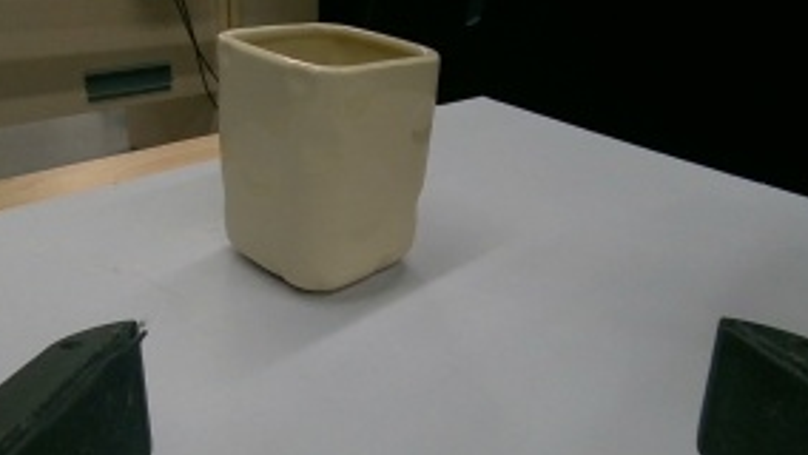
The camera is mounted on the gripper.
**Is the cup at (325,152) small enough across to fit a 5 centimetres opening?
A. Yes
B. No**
B

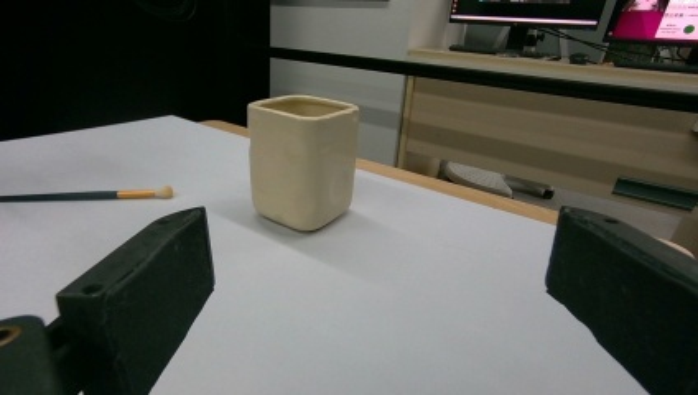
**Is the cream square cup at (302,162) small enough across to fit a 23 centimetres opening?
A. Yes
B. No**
A

